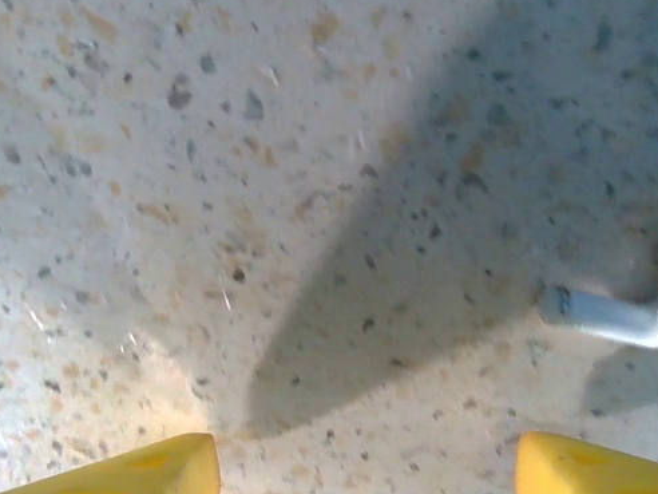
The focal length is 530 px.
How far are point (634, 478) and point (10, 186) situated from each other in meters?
0.10

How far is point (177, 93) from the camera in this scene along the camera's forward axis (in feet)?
0.23

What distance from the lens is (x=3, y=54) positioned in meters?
0.07

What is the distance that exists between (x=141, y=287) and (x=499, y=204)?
56 millimetres

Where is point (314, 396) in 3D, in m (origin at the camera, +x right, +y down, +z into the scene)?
(-0.002, 0.026, 0.091)

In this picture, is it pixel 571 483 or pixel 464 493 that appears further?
pixel 464 493

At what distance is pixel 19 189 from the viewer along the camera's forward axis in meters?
0.08

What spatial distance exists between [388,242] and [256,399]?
37 mm

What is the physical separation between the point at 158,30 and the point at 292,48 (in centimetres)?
1.7

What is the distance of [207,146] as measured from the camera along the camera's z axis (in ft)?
0.24

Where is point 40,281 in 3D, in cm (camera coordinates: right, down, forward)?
(-4.5, 0.5, 8.4)

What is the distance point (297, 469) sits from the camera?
0.324 ft

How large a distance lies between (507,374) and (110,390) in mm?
69

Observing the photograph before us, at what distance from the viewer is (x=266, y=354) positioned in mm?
88

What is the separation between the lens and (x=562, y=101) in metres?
0.07

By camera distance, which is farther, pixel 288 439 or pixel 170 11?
pixel 288 439

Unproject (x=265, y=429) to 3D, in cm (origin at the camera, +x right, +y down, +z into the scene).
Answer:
(-1.1, 3.3, 9.5)

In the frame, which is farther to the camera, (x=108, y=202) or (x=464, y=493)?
(x=464, y=493)

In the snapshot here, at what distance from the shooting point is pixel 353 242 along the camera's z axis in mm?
79

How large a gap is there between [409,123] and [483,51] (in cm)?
1.3

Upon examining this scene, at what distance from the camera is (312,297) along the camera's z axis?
3.27 inches
